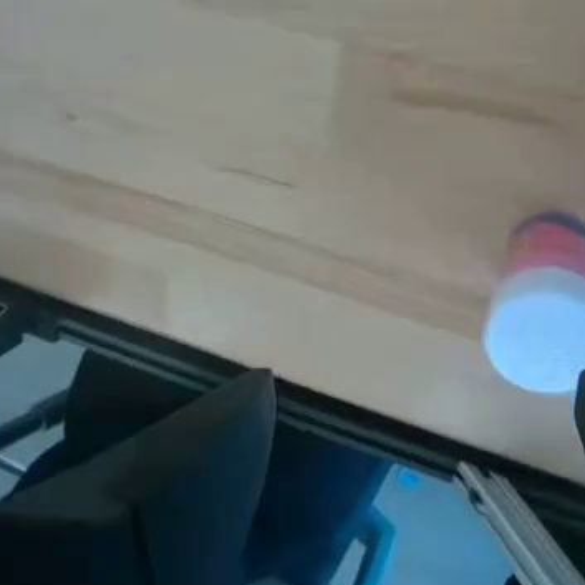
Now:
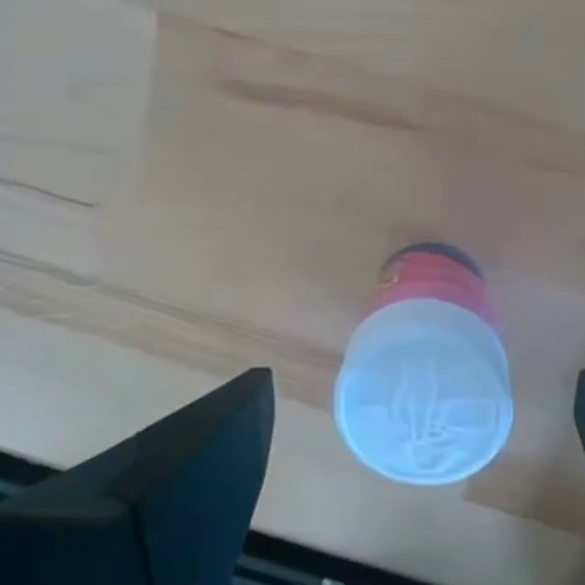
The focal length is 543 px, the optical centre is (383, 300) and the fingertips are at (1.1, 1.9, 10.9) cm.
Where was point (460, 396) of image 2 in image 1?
[571, 338]
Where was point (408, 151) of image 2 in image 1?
[540, 143]
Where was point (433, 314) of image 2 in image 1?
[554, 279]
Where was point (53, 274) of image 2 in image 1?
[266, 235]
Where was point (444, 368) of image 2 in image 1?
[560, 319]
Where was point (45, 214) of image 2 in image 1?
[260, 193]
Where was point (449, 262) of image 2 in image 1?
[569, 233]
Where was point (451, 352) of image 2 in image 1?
[565, 308]
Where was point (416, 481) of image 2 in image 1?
[541, 390]
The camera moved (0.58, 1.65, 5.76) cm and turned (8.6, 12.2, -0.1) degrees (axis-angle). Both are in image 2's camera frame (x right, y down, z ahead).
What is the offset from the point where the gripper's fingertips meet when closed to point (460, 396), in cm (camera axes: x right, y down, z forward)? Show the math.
In image 1: (571, 338)
Lens distortion: small
With the camera's turn undone = (571, 338) rotated by (-8.6, -12.2, 0.1) degrees = (451, 418)
Disparity in y = 418 - 396 = 22 px
Pixels from centre = 418 - 300 = 118 px
Depth = (focal length × move down - pixels from centre × move ahead) / disparity = (543 × 1.65 - 118 × 5.76) / 22 = (895.95 - 679.68) / 22 = 216.27 / 22 = 9.8 cm
Right of the camera = (x - centre x) × depth / focal length = (460 - 383) × 9.8 / 543 = 1.4 cm
Down from the camera = (y - centre y) × depth / focal length = (396 - 300) × 9.8 / 543 = 1.7 cm
From the fingertips = (right, down, depth) - fingertips = (1.4, 1.7, 9.8) - (1.1, 1.9, 10.9) = (0.3, -0.2, -1.1) cm
If I closed now, would that point be between the fingertips? yes
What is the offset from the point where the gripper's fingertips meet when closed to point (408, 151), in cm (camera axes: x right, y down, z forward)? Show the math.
In image 1: (540, 143)
Lens distortion: small
With the camera's turn undone = (540, 143) rotated by (-8.6, -12.2, 0.1) degrees = (417, 233)
Disparity in y = 233 - 151 = 82 px
Pixels from centre = 233 - 300 = -67 px
Depth = (focal length × move down - pixels from centre × move ahead) / disparity = (543 × 1.65 - (-67) × 5.76) / 82 = (895.95 - (-385.92)) / 82 = 1281.87 / 82 = 15.6 cm
Right of the camera = (x - centre x) × depth / focal length = (408 - 383) × 15.6 / 543 = 0.7 cm
Down from the camera = (y - centre y) × depth / focal length = (151 - 300) × 15.6 / 543 = -4.3 cm
From the fingertips = (right, down, depth) - fingertips = (0.7, -4.3, 15.6) - (1.1, 1.9, 10.9) = (-0.4, -6.2, 4.7) cm
If I closed now, would that point be between the fingertips? no
